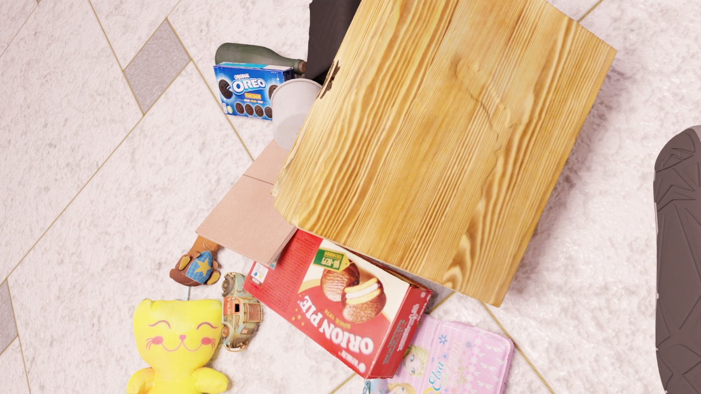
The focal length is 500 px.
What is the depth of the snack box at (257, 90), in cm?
78.0
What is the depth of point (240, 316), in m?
0.685
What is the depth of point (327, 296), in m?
0.594
